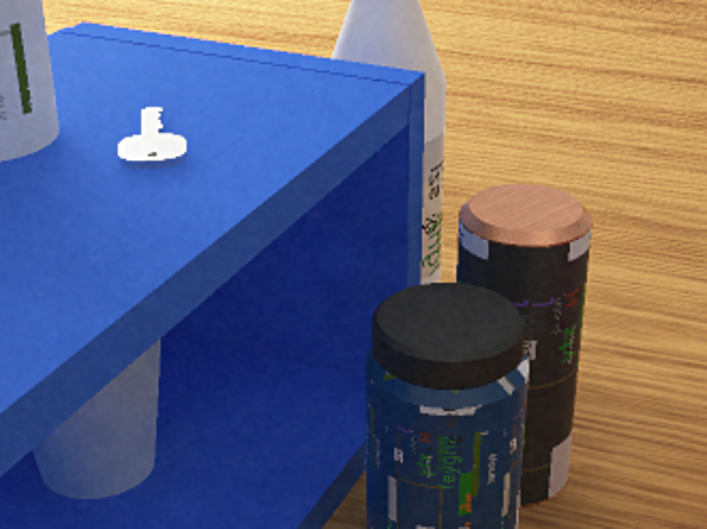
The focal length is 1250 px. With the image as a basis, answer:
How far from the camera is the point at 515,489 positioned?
1.550 feet

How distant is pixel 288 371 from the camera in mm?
609

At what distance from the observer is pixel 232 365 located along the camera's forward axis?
2.016ft

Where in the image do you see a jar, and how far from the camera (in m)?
(444, 440), 0.443 m

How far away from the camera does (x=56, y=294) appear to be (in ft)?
1.205

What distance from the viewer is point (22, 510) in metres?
0.516

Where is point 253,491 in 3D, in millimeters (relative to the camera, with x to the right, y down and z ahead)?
(-42, 96, 525)

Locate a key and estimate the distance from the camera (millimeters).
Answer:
(153, 144), 459 millimeters

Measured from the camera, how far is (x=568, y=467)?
54.9 cm

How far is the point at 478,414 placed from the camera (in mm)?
440

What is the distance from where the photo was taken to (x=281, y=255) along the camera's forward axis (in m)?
0.592
